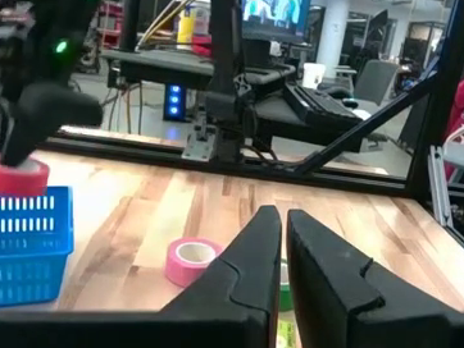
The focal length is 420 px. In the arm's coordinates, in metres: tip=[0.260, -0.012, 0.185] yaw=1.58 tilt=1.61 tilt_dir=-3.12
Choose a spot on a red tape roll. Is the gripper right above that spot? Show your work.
Red tape roll: pixel (10, 174)
Going straight down, the gripper lands: below the image
Gap right in the image ≈ -0.210 m
Gap up in the image ≈ 0.248 m
Image right, in the arm's axes = (cos(yaw), sin(yaw)) = (cos(1.58), sin(1.58)) = (-0.009, 1.000)
Image up, in the arm's axes = (-sin(yaw), cos(yaw)) = (-1.000, -0.009)
Move = gap right × image right + gap up × image up = -0.210 × (-0.009, 1.000) + 0.248 × (-1.000, -0.009) = (-0.246, -0.212) m
Target = tip + move = (0.260, -0.012) + (-0.246, -0.212) = (0.014, -0.224) m
Distance to move = √((-0.246)² + (-0.212)²) = 0.325 m
Lined up (within 0.02 m)? 0.325 ≥ 0.02, so no
